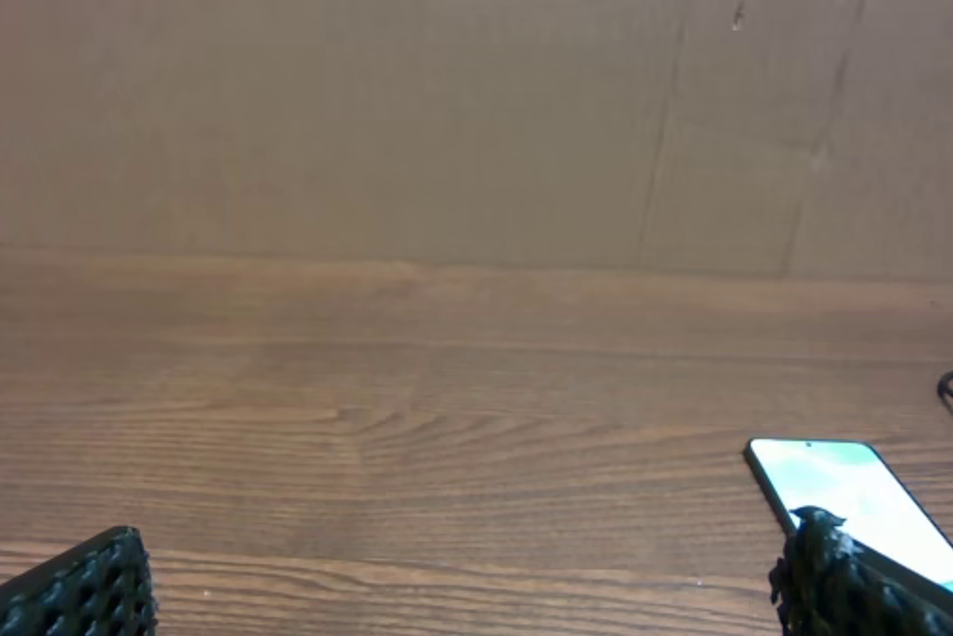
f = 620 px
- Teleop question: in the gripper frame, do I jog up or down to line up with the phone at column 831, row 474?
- down
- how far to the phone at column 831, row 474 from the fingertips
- 0.333m
